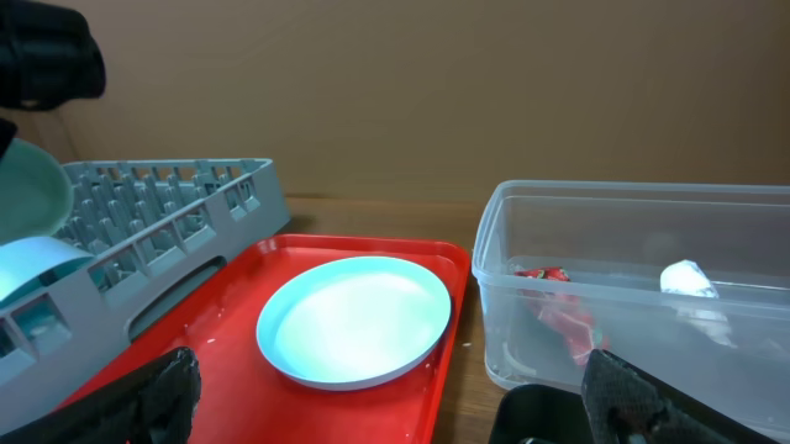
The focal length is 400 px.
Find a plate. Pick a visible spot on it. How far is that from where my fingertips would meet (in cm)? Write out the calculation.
Where the fingertips would meet: pixel (390, 367), depth: about 9.5 cm
Plate: pixel (352, 321), depth: about 39.5 cm
Forward = object depth - fingertip depth = 39.5 - 9.5 = 30.0 cm
Right of the fingertips: about -3.8 cm
Down from the fingertips: about 6.4 cm
Distance = sqrt(forward^2 + right^2 + down^2) = sqrt(30.0^2 + (-3.8)^2 + 6.4^2) = 30.9 cm
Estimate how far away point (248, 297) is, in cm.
45.5
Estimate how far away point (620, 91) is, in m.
0.49
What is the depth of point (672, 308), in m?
0.23
